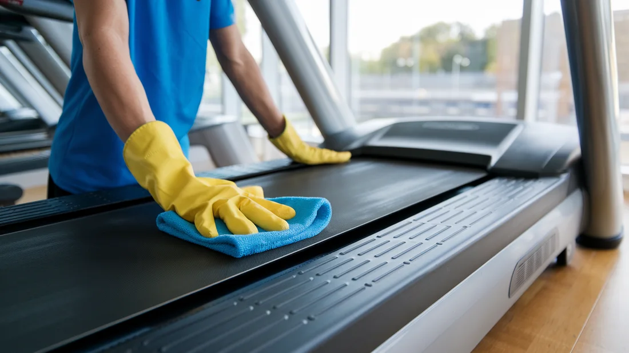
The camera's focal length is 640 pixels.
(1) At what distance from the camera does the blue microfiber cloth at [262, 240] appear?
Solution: 32.8 inches
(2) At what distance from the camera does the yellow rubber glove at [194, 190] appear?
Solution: 35.5 inches
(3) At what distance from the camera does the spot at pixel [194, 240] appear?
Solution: 34.0 inches
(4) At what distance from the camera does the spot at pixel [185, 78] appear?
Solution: 46.1 inches
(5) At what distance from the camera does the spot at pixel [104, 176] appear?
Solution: 46.8 inches
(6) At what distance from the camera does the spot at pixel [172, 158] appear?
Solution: 36.3 inches
